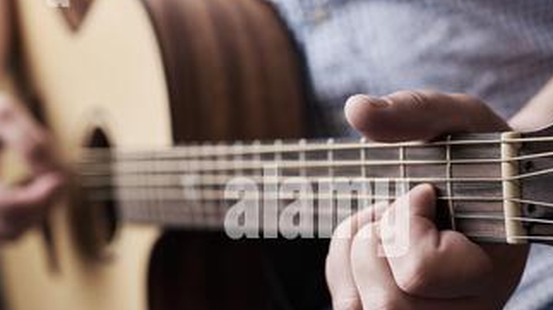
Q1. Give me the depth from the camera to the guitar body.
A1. Around 98.6 centimetres.

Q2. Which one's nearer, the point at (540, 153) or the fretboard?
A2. The point at (540, 153).

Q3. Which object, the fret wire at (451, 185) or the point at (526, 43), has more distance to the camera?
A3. The point at (526, 43).

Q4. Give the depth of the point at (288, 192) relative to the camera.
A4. Around 81.0 centimetres.

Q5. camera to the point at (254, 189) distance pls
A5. Around 84.1 centimetres.

